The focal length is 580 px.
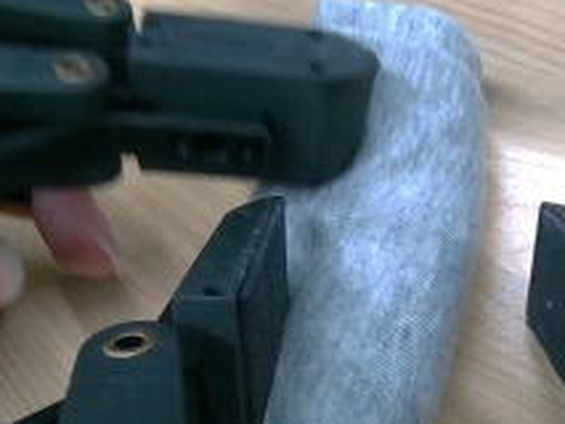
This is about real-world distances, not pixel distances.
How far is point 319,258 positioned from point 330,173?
0.046 ft

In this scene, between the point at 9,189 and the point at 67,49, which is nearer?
the point at 9,189

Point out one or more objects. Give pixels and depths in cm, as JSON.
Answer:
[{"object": "grey cloth", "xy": [385, 268], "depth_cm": 9.0}]

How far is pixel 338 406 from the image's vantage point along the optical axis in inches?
3.16

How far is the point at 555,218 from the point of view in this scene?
0.272ft

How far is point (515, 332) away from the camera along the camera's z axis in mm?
105

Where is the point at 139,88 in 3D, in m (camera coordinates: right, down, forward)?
(-0.022, -0.019, 0.095)

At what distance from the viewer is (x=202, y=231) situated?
0.153 meters

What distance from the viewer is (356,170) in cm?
9.3

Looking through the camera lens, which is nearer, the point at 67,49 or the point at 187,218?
the point at 67,49

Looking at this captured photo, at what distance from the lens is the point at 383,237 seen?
9.3cm

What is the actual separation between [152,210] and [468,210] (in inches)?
3.92

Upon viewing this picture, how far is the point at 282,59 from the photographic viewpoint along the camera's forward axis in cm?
9.5

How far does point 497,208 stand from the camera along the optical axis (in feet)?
0.391

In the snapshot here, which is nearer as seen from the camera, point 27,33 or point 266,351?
point 266,351

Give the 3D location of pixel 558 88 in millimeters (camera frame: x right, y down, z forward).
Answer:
(64, -29, 127)

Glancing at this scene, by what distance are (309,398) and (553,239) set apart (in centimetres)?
4.3

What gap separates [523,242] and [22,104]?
9.2 centimetres
